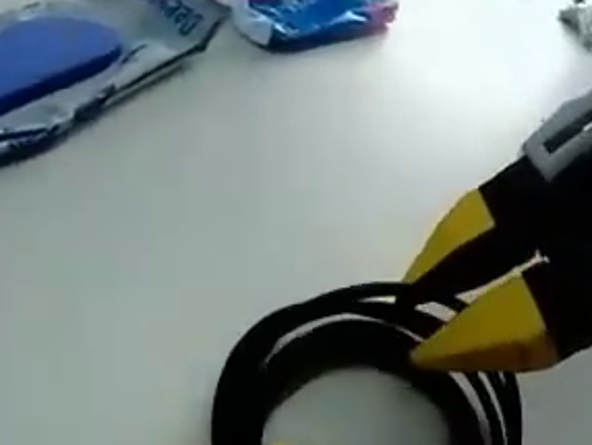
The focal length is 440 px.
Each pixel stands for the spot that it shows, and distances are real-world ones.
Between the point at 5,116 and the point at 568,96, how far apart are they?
453mm

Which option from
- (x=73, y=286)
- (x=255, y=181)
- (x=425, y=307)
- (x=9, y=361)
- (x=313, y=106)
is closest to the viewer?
(x=9, y=361)

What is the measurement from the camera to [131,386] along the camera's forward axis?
12.3 centimetres

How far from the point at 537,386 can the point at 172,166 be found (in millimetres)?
184

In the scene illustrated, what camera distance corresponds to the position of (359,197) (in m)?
0.194

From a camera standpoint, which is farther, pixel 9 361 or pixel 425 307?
pixel 425 307

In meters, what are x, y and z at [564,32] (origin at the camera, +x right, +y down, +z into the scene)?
(0.418, -0.294, 0.532)

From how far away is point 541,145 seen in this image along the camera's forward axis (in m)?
0.132

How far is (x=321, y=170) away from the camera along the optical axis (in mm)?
199

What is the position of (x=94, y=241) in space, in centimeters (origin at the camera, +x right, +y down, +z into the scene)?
(-7.4, 0.6, 14.9)

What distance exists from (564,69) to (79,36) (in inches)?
18.70

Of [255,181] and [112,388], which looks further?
[255,181]

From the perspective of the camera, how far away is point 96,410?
0.376ft

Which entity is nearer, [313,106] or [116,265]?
[116,265]

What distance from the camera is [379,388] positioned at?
144 mm

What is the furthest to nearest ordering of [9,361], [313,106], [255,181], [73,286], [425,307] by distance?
[313,106] > [255,181] > [425,307] > [73,286] > [9,361]

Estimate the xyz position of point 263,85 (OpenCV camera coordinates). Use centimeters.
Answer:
(-1.5, -7.4, 22.8)

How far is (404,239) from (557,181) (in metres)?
0.077

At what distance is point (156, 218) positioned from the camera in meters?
0.162

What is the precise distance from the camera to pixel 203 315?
14.3 cm

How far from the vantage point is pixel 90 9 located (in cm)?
23.2

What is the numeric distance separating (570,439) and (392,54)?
256 mm

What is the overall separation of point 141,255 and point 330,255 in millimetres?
72
